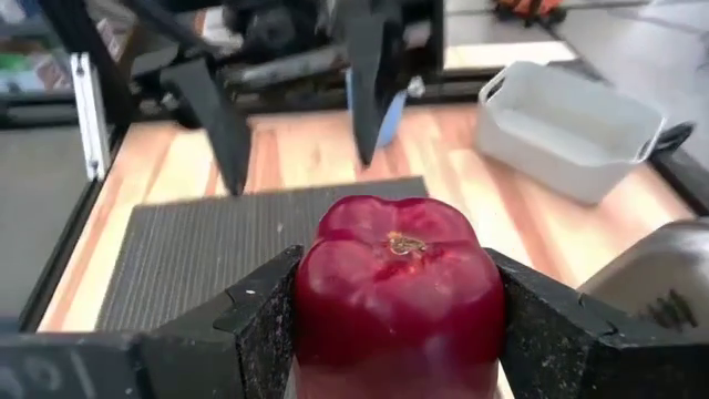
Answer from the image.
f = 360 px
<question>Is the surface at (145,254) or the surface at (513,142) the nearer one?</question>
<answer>The surface at (145,254)</answer>
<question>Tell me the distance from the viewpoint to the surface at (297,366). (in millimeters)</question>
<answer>92 mm</answer>
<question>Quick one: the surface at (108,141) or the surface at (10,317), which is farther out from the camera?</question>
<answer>The surface at (108,141)</answer>
